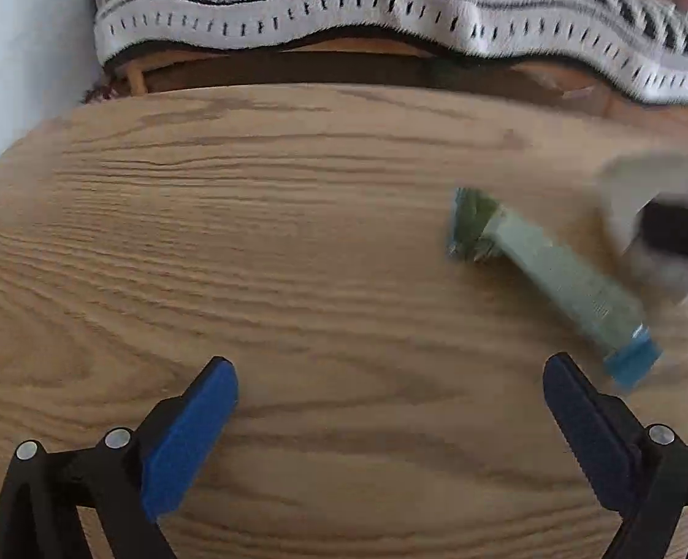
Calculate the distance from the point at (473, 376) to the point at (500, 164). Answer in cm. 12 cm
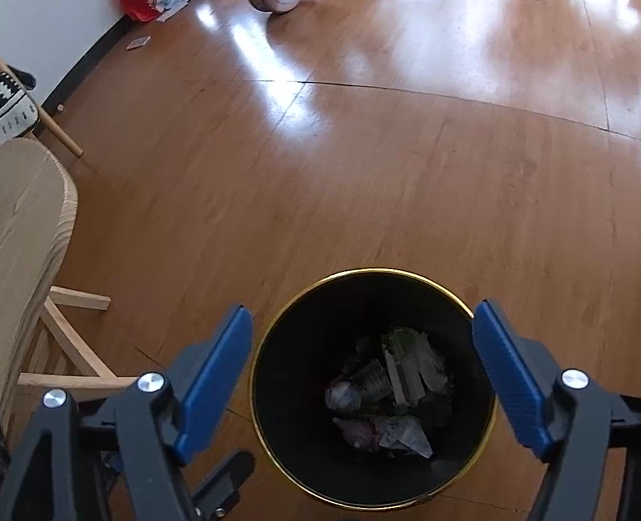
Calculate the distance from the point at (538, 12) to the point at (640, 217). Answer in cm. 80 cm
